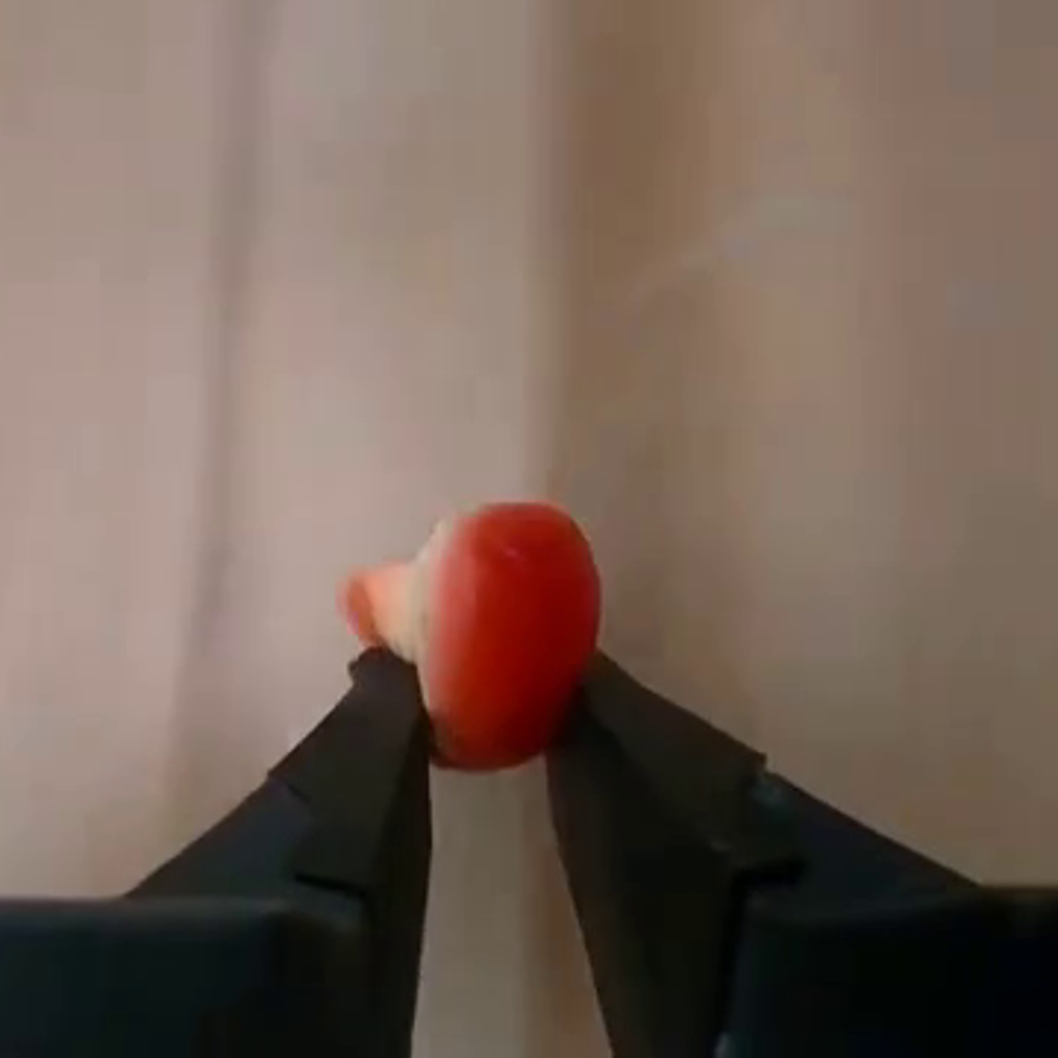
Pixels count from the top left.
How wide does the hand have to open to take the red-capped toy mushroom?
1.9 cm wide.
Range to the red-capped toy mushroom?
That's 8.7 cm.
